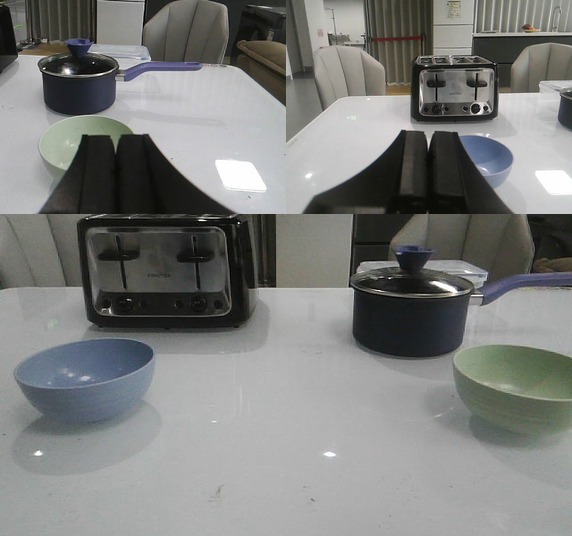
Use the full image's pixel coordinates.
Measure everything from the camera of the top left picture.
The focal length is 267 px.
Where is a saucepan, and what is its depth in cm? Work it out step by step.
Pixel: (80, 84)
Endpoints: (42, 79), (202, 66)
Apparent span = √((202 - 42)² + (79 - 66)²) = 161 px
Physical span ≈ 33.7 cm
Depth = focal length × physical span / apparent span = 267 × 33.7 / 161 = 55.9 cm
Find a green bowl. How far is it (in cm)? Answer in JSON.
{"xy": [64, 136], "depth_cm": 42.3}
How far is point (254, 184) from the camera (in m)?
0.383
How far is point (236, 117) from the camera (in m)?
0.571
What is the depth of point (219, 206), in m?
0.072
